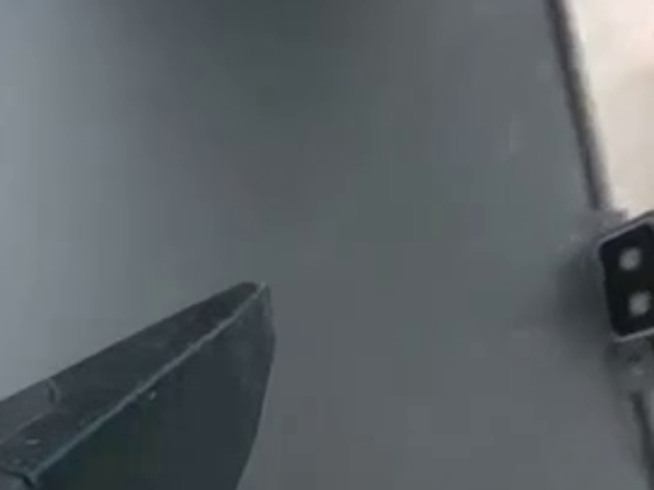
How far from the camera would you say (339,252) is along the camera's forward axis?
11.65 inches

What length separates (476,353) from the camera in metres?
0.296

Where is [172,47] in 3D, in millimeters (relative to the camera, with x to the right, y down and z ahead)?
(-57, -75, 306)

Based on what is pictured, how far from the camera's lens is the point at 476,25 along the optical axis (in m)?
0.342

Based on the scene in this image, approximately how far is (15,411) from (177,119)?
0.766ft

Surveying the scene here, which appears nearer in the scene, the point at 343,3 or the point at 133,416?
the point at 133,416

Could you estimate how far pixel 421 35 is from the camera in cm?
33.4

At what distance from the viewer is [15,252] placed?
27.2 centimetres

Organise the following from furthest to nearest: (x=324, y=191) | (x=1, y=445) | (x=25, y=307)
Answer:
(x=324, y=191), (x=25, y=307), (x=1, y=445)

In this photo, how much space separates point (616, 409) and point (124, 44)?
23.4 cm

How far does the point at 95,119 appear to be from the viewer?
29.1 cm

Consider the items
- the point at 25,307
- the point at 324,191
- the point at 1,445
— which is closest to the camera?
the point at 1,445

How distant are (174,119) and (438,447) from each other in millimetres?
152

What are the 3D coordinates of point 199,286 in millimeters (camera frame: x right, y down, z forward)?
(-42, 13, 281)

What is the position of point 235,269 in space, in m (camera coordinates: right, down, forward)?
(-0.030, 0.008, 0.286)

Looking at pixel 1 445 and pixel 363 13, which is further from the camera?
pixel 363 13

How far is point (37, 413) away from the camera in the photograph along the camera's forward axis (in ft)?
0.236

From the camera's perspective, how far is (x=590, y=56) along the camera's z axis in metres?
1.404

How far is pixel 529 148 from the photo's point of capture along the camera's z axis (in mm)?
330

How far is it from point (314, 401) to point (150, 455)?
0.204 metres

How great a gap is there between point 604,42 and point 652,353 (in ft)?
4.190

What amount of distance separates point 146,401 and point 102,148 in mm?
226

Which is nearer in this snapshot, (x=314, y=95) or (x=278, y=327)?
(x=278, y=327)
